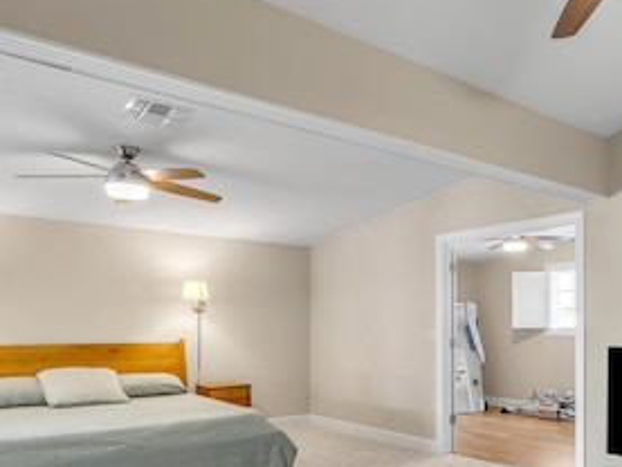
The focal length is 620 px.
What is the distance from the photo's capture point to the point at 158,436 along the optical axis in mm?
4560

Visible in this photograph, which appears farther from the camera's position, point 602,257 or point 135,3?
point 602,257

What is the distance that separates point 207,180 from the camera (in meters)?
5.71

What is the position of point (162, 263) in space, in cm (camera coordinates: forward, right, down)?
(725, -147, 38)

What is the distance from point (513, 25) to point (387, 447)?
14.0ft

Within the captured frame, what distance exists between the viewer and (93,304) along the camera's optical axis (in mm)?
6861

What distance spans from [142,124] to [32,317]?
9.87ft

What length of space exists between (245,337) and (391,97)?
15.9 ft

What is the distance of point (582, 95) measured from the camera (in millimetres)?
3738

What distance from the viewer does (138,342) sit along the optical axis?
7.02 metres

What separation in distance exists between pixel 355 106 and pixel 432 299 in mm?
3193

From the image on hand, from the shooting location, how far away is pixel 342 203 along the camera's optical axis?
6.31m

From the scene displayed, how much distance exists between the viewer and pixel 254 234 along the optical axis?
749 centimetres

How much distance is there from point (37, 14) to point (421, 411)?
4.60 m

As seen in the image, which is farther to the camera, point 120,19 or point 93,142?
point 93,142

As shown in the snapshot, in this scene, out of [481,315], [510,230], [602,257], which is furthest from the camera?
[481,315]

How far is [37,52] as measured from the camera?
2618 millimetres

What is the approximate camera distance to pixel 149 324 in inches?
281

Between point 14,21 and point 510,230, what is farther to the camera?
point 510,230

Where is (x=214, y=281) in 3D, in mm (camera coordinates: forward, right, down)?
(7535, -997, 590)

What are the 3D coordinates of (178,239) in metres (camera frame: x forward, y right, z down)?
(7.35, -1.32, 0.11)

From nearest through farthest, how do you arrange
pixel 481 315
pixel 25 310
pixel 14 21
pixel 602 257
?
1. pixel 14 21
2. pixel 602 257
3. pixel 25 310
4. pixel 481 315

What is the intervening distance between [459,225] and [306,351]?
301 centimetres
